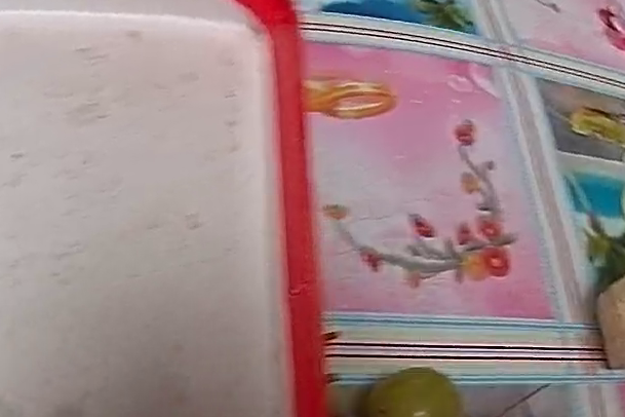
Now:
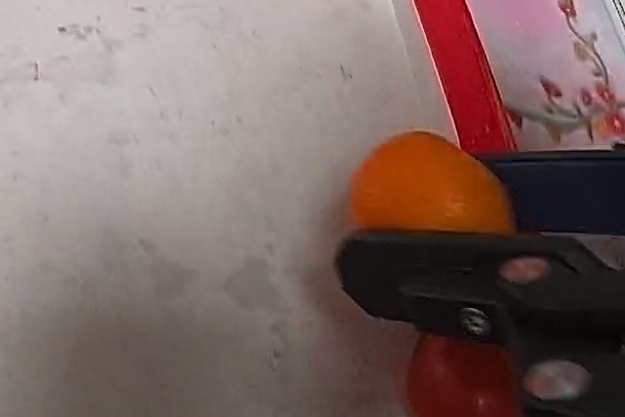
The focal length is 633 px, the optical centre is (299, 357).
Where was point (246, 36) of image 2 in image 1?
[105, 184]
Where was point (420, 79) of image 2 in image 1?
[265, 227]
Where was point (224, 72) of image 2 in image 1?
[76, 222]
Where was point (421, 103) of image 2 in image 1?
[260, 252]
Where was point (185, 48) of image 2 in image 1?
[47, 197]
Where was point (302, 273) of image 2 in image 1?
out of view
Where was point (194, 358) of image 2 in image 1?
out of view
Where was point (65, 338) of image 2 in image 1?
out of view
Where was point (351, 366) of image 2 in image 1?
out of view
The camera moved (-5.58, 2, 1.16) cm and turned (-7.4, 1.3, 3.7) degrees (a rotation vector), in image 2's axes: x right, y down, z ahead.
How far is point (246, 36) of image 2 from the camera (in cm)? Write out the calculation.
In image 1: (105, 184)
Lens distortion: too large to triangulate
Estimated depth: about 17.2 cm
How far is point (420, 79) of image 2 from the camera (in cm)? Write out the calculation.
In image 1: (265, 227)
Lens distortion: too large to triangulate
Estimated depth: about 18.2 cm
